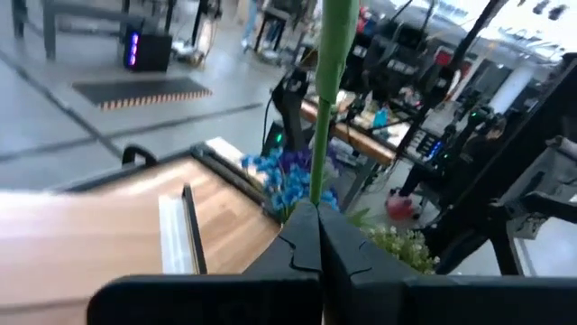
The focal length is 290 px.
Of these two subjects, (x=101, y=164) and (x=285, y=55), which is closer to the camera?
(x=101, y=164)

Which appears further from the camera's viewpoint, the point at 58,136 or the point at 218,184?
the point at 58,136

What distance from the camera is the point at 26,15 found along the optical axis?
3.04m

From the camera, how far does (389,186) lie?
3.22 m

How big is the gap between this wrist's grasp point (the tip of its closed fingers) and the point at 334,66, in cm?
5.3

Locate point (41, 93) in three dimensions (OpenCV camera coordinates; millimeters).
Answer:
(-2106, -604, 2441)

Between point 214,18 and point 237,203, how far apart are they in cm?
505.4

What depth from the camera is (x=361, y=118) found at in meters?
2.06

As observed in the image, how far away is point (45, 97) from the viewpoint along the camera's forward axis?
7.891ft

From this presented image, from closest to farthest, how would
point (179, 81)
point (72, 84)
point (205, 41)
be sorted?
point (72, 84) → point (179, 81) → point (205, 41)

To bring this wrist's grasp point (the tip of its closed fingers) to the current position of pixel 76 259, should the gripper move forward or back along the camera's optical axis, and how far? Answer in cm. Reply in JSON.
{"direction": "forward", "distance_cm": 28.7}

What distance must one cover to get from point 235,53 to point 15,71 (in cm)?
375.1

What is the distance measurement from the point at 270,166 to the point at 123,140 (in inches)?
88.60

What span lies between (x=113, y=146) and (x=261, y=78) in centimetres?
336.0

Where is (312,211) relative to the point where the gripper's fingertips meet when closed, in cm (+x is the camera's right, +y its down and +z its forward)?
(-0.3, -0.4, -1.5)

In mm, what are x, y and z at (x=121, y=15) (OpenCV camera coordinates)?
(-1934, -1706, 3308)

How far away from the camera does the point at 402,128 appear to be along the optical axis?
6.822 feet

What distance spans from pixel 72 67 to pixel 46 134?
132.8cm

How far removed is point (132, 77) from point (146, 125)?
3.588 ft

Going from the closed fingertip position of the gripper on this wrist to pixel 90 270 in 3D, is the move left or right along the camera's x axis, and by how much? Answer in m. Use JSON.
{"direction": "left", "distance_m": 0.281}

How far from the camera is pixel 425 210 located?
9.857 feet

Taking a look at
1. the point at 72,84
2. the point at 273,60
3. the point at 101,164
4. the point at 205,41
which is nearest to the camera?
the point at 101,164

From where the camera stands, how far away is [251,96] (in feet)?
13.91

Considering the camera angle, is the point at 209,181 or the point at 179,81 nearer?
the point at 209,181

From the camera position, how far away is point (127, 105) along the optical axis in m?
2.80

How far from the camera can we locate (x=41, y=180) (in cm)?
173.4

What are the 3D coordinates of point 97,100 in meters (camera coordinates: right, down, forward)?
(-1.769, -0.591, 2.661)
